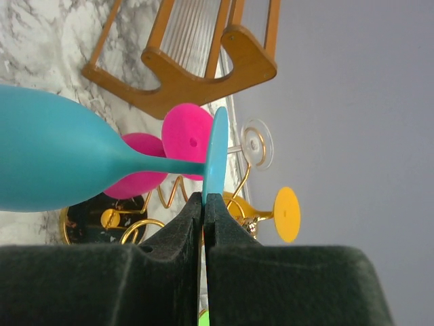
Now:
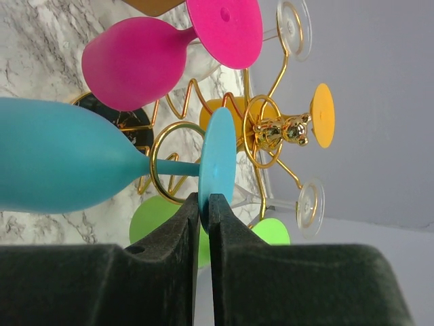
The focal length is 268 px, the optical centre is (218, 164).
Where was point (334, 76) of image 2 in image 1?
[316, 174]
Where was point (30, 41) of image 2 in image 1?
hidden
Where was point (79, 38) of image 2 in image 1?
hidden
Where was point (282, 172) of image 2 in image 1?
hidden
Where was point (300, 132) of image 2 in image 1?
[251, 229]
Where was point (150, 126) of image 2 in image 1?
[141, 211]
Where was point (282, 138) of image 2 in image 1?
hidden
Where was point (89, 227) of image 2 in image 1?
hidden
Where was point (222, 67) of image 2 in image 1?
hidden
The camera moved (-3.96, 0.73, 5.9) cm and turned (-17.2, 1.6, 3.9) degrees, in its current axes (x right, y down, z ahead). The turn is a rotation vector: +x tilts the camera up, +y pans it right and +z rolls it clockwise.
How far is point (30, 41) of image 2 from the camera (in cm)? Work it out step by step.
Same point in image 1: hidden, so can't triangulate
Depth ≈ 34.9 cm
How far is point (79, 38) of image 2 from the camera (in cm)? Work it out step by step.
Same point in image 1: hidden, so can't triangulate
Depth ≈ 39.6 cm
